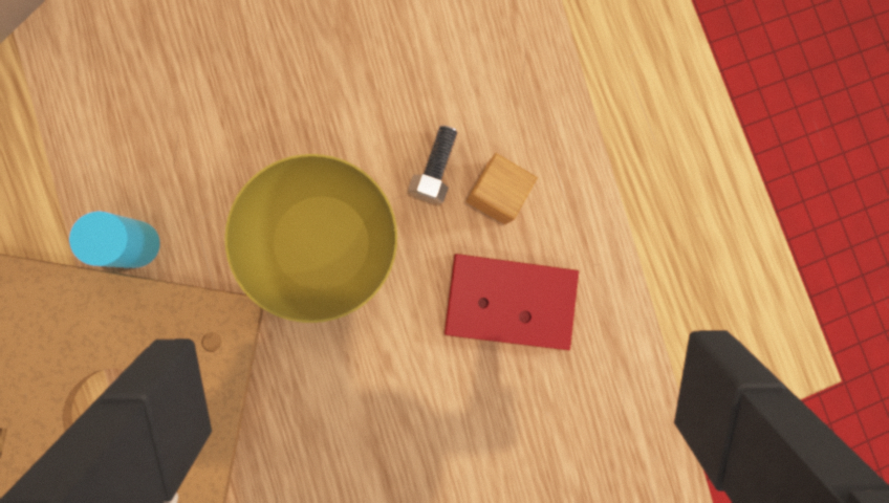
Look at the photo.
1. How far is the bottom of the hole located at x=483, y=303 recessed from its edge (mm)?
6 mm
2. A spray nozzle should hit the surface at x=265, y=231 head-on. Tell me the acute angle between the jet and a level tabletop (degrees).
44°
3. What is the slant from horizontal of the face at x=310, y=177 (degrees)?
57°
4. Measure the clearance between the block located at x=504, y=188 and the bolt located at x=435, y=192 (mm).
12 mm
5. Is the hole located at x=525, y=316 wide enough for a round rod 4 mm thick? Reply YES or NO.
YES
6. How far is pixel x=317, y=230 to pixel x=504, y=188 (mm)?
108 mm
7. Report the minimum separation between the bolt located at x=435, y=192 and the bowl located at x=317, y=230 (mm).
20 mm
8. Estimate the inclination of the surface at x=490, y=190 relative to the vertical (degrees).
90°
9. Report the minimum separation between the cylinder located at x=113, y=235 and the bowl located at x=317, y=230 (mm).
46 mm
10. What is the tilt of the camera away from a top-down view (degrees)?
6°
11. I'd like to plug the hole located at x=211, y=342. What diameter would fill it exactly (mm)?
11 mm
